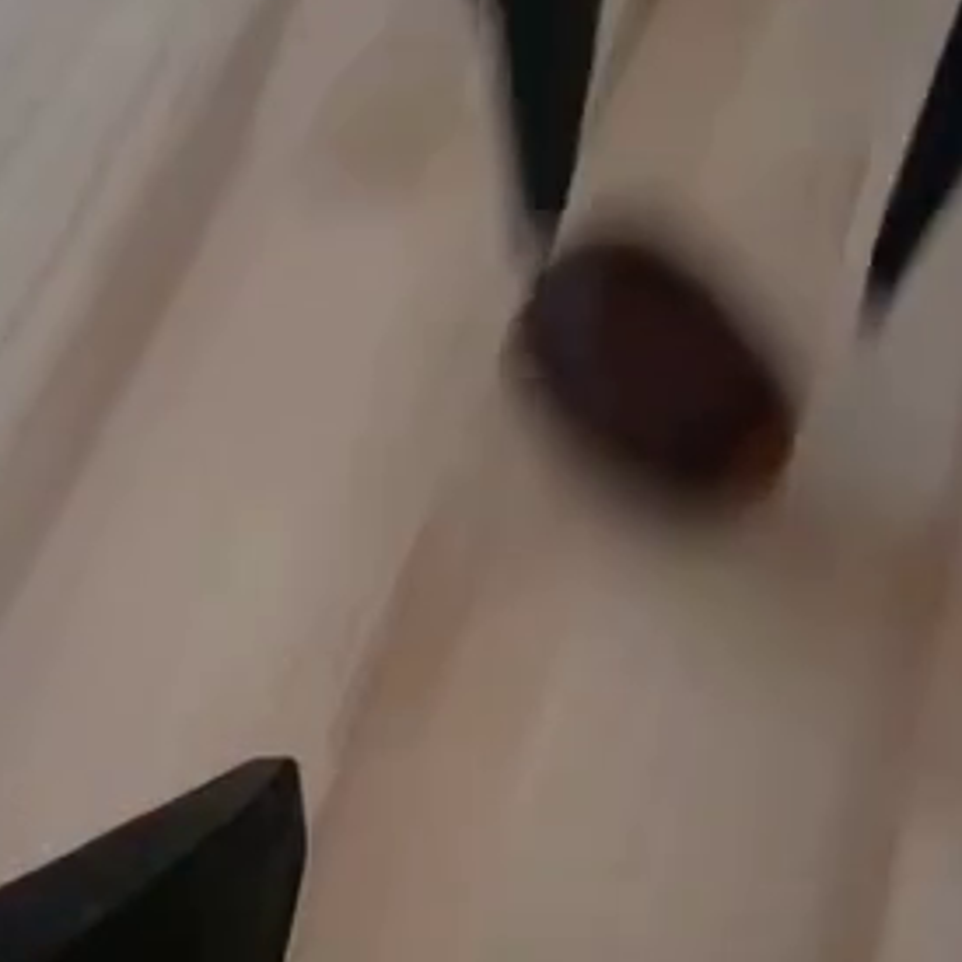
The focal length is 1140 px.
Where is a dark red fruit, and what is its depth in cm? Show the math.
Position in the image: (655, 383)
Edge pixels: (549, 270), (767, 487)
Size in pixels = √((767 − 549)² + (487 − 270)²) = 308 px
Physical size ≈ 8.3 cm
Depth = focal length × physical size / size in pixels = 1140 × 8.3 / 308 = 30.7 cm
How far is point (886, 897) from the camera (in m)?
0.271
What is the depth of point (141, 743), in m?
0.308
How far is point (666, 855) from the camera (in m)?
0.281
